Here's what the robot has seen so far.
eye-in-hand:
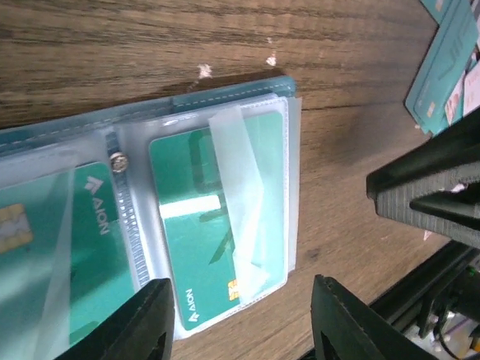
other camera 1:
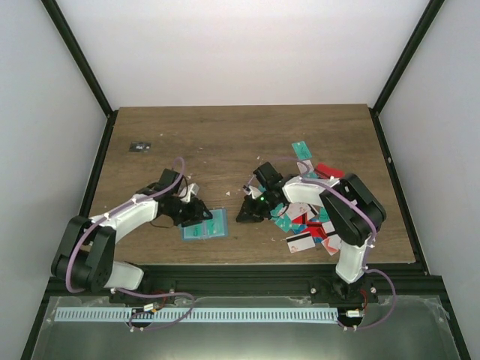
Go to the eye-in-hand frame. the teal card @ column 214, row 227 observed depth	5 inches
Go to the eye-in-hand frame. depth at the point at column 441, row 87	9 inches
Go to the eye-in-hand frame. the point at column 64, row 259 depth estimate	4 inches
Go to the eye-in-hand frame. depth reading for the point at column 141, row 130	4 inches
